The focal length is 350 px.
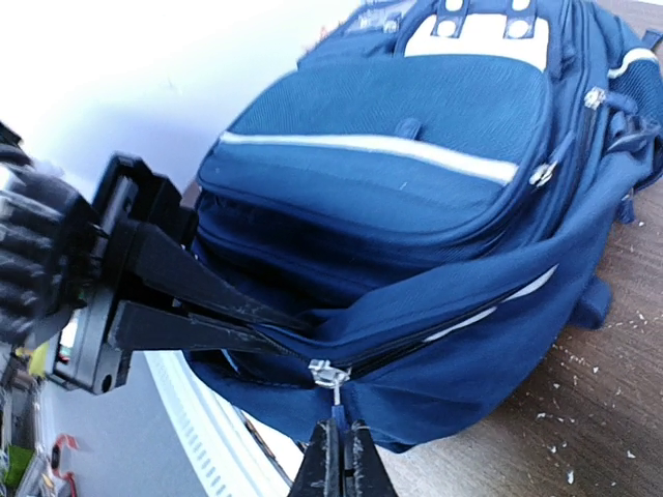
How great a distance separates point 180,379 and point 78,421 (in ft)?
0.991

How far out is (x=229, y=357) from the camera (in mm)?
162

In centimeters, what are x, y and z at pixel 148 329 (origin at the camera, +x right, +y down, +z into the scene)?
(-7.0, 3.1, 11.6)

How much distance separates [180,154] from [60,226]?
657 mm

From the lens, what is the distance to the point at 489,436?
19.1 cm

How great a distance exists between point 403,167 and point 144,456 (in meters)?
0.414

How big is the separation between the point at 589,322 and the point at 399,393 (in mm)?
157

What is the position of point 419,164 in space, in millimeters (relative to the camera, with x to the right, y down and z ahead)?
(41, -41, 168)

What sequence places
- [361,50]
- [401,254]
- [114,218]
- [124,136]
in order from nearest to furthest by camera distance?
[114,218]
[401,254]
[361,50]
[124,136]

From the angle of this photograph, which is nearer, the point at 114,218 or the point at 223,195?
the point at 114,218

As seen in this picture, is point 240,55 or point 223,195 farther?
point 240,55

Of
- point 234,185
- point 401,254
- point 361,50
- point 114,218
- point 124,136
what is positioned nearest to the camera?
point 114,218

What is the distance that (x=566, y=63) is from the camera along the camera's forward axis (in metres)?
0.178

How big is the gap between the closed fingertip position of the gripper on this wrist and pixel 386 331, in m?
0.041

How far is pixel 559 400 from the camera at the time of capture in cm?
17.9

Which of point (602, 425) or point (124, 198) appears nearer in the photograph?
point (124, 198)

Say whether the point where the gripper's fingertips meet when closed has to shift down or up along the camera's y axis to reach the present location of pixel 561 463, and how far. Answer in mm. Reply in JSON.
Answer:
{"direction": "down", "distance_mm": 79}

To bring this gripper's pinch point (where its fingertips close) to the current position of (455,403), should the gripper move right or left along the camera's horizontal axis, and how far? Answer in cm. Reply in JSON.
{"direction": "right", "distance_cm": 5.2}

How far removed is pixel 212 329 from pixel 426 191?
4.32 inches

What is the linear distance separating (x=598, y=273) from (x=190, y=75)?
2.321 feet

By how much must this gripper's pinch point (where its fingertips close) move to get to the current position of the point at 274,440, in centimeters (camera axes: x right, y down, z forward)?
(-5.5, 11.1, 17.3)

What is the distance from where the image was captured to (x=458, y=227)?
0.455ft

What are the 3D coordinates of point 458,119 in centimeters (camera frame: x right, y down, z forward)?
(6.6, -6.9, 17.4)

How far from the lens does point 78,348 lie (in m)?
0.107

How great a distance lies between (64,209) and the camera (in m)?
0.068

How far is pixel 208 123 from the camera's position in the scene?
65.6 cm

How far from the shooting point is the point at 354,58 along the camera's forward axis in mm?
260
